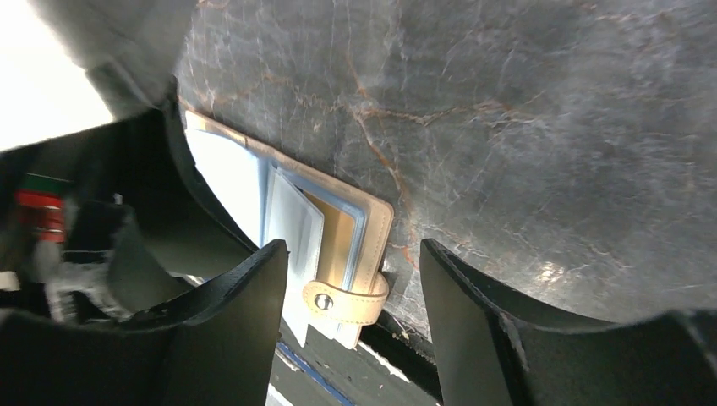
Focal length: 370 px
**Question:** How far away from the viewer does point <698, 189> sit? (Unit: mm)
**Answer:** 111

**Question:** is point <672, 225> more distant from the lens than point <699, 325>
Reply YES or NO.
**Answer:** YES

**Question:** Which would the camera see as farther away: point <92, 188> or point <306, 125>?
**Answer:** point <306, 125>

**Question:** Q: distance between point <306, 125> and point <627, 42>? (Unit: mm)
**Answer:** 137

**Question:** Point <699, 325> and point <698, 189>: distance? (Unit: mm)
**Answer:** 108

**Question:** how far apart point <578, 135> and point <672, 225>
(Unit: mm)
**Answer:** 41

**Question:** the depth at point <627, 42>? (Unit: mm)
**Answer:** 109

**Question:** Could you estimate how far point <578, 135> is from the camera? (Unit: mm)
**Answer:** 124

